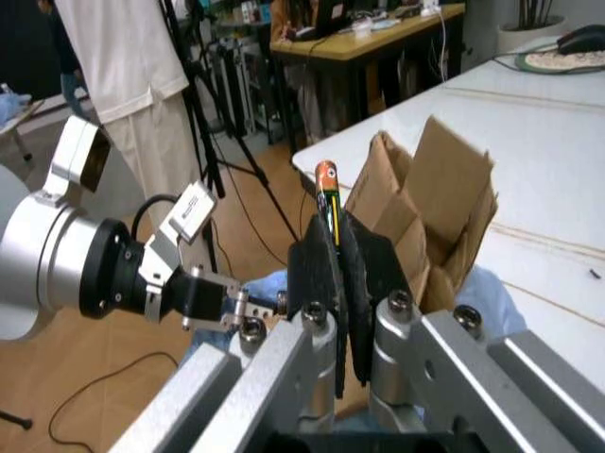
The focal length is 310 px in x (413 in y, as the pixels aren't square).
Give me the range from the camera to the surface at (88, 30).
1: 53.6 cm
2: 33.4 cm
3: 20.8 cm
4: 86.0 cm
4
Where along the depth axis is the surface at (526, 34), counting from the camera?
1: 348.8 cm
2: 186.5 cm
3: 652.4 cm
2
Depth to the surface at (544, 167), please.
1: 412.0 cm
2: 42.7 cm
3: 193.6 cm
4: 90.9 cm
2
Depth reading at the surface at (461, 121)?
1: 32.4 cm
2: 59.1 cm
2
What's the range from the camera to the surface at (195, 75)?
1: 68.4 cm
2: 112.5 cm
2
